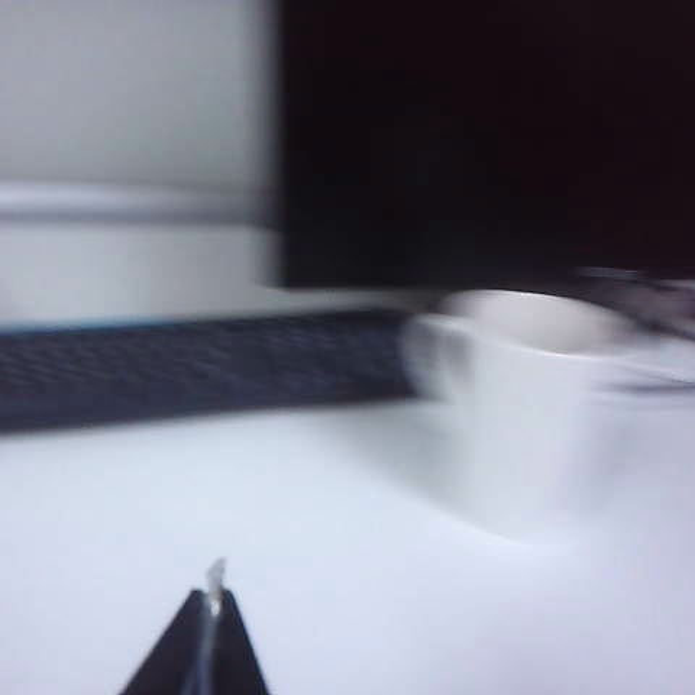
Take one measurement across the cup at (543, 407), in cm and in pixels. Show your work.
Actual span ≈ 14.5 cm
Edge pixels: (507, 292), (578, 518)
Apparent span = √((578 - 507)² + (518 - 292)²) = 237 px
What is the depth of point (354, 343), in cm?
53.5
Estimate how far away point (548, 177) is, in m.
0.470
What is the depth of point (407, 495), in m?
0.409
